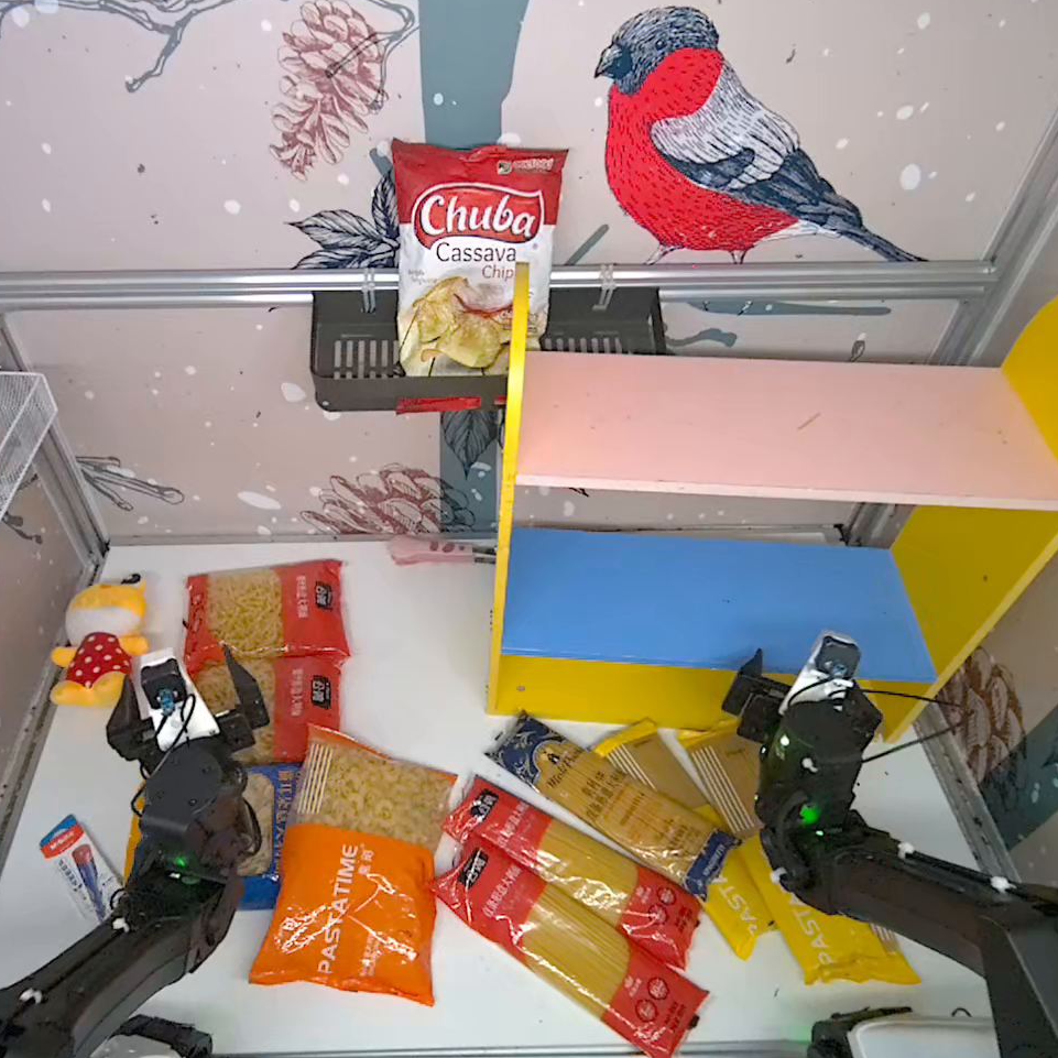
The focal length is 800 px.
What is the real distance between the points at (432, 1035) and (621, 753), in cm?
37.7
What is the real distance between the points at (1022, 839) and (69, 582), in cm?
133.4
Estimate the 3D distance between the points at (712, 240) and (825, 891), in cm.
72.7
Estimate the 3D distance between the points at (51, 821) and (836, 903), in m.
0.830
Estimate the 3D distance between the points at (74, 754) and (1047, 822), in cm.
114.8
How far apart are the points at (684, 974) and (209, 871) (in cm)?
49.6
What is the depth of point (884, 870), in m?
0.594
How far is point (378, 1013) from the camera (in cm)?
79.9
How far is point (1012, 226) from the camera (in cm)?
89.6
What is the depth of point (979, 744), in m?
1.008
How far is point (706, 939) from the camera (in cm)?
85.0
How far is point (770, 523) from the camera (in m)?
1.275
